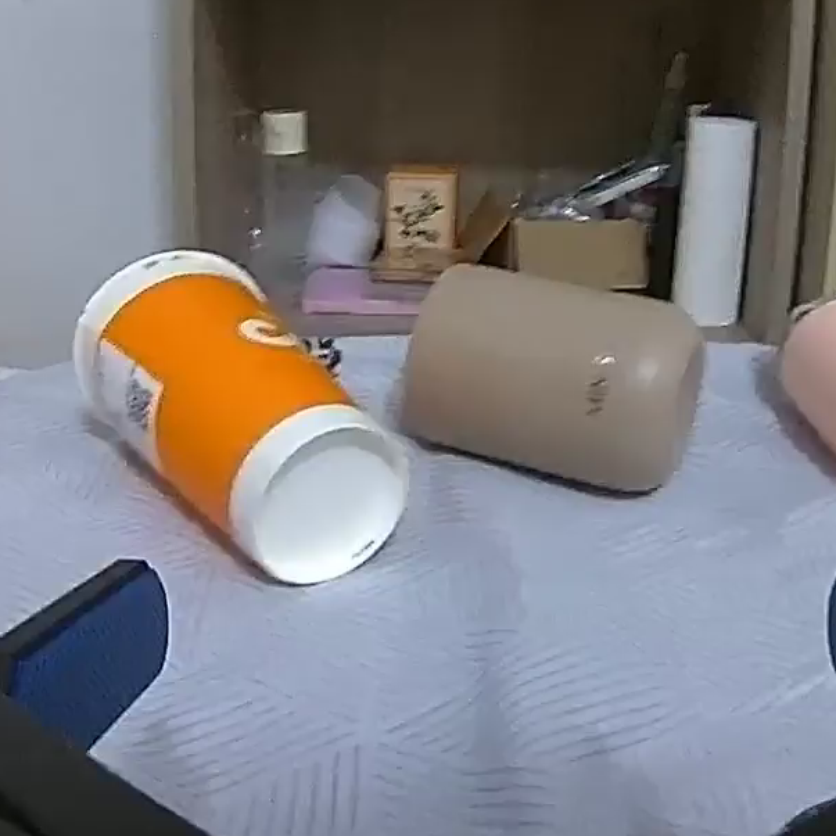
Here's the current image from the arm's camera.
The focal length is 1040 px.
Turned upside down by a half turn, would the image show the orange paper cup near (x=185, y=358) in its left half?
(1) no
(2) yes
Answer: (1)
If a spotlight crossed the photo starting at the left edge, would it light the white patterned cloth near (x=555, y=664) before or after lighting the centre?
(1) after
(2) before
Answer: (1)
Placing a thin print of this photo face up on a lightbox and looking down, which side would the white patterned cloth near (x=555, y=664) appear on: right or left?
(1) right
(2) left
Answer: (1)
